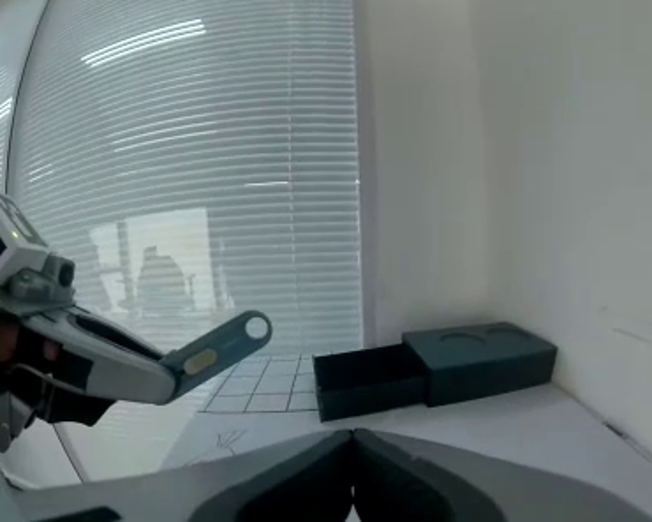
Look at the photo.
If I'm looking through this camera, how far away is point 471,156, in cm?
53.8 centimeters.
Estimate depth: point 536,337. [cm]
36.4 centimeters.
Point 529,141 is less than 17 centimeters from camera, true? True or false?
False.
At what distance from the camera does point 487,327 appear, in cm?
44.4 centimeters.
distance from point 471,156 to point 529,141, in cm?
15.1 centimeters.
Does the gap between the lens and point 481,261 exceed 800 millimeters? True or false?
False.
